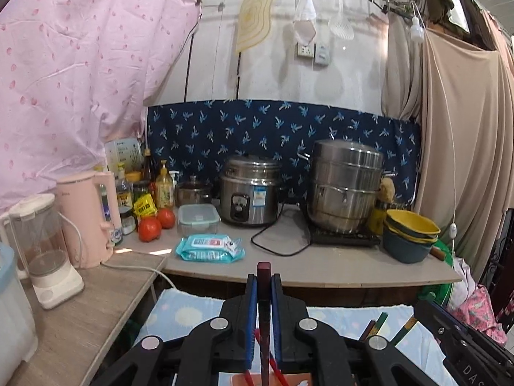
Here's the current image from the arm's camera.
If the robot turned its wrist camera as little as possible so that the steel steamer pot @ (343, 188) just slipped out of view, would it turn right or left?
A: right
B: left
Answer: B
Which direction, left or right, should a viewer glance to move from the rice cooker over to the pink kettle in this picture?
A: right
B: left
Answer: B
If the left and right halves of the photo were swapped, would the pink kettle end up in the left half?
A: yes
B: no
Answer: B
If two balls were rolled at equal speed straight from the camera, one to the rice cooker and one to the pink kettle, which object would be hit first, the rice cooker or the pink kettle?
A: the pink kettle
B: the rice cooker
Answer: A
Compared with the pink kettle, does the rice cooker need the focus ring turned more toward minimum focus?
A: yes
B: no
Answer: B
